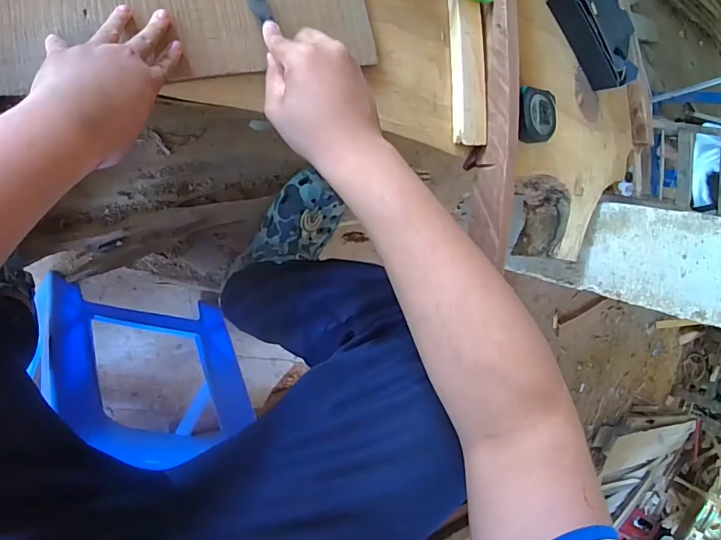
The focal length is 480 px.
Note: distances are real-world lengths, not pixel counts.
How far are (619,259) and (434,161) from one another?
0.402 meters

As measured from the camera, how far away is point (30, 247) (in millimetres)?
526

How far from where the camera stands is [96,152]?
8.59 inches

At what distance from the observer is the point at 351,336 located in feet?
1.552

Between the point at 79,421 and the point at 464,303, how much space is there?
444 mm

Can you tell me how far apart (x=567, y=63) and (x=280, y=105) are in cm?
59.7

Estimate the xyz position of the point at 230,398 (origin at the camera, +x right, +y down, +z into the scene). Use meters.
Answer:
(-0.187, 0.194, 0.681)

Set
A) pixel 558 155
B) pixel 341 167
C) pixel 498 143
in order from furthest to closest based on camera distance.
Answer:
pixel 558 155 > pixel 498 143 > pixel 341 167

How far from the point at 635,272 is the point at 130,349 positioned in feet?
3.162

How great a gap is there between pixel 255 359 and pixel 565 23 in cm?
91.3

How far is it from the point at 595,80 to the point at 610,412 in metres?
2.309

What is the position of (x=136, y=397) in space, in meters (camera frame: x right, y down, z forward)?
(-0.453, 0.278, 0.895)

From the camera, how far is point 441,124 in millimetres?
547

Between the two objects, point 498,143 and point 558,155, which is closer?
point 498,143

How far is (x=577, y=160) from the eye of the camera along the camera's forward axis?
74.2cm

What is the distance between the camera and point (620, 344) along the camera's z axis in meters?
2.356

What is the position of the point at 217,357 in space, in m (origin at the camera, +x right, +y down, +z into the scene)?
(-0.231, 0.148, 0.759)

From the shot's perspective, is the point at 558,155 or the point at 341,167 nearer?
the point at 341,167

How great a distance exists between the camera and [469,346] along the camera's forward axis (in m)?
0.319

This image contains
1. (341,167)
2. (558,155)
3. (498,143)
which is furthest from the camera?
(558,155)

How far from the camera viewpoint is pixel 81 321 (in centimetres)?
63.8

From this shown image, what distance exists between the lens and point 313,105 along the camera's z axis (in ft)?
1.081
